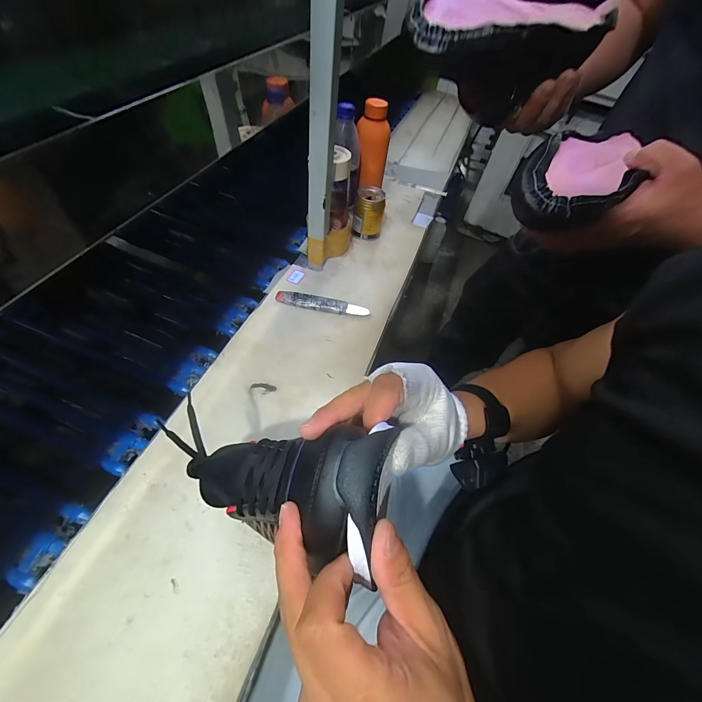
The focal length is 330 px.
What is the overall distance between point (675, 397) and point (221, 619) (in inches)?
16.79

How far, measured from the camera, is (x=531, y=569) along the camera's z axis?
0.812ft

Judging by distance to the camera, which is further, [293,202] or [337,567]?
[293,202]

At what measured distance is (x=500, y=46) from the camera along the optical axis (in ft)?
0.94

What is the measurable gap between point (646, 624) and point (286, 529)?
19.3 centimetres

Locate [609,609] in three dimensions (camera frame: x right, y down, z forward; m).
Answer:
(0.146, 0.146, 0.185)

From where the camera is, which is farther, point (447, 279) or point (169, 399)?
point (447, 279)

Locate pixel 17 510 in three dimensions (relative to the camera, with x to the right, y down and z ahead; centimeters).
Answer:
(-43.2, 20.7, 42.5)

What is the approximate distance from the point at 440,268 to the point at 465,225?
385 mm

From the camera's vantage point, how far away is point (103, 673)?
30.1 centimetres

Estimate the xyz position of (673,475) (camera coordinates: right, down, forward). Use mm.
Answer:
(178, 69, 181)

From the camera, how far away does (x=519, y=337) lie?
2.497 ft

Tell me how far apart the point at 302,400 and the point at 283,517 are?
0.914 feet

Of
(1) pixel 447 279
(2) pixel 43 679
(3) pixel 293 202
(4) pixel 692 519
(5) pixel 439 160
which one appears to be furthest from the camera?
(1) pixel 447 279

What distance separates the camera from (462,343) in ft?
2.80

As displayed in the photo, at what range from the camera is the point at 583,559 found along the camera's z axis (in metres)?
0.21

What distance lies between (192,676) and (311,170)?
62.5 cm

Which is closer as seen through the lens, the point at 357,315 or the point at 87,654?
the point at 87,654

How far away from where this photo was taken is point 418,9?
10.87 inches

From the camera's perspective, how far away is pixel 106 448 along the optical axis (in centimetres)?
47.7

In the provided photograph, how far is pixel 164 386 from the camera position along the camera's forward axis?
0.55 m

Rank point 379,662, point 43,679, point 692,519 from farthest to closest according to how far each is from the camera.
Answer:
point 43,679 → point 692,519 → point 379,662

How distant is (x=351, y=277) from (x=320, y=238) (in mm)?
94
